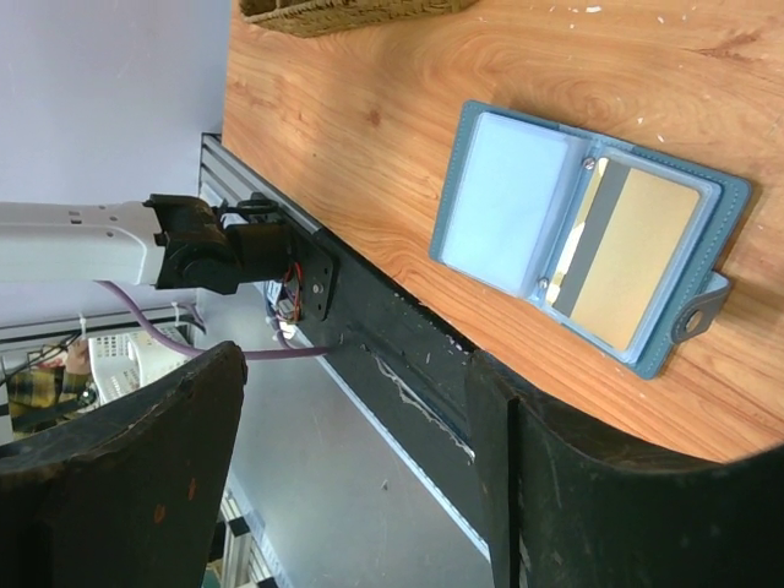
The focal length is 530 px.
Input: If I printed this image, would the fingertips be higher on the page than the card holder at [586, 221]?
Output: no
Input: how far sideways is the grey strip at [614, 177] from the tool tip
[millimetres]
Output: right: 125
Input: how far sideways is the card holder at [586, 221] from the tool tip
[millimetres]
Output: right: 117
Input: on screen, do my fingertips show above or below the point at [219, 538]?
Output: above
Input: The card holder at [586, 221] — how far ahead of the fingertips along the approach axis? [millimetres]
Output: 122
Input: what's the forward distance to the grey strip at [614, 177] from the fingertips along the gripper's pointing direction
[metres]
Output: 0.128
